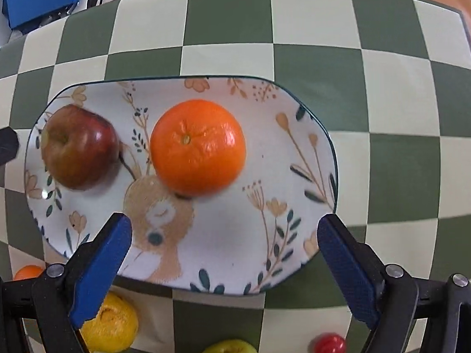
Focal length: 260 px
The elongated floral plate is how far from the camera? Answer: I'd say 18.5 centimetres.
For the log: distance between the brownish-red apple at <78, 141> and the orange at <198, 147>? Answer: They're about 8.3 centimetres apart.
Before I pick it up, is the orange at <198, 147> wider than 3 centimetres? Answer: yes
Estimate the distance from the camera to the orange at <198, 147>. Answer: Close to 14.9 centimetres.
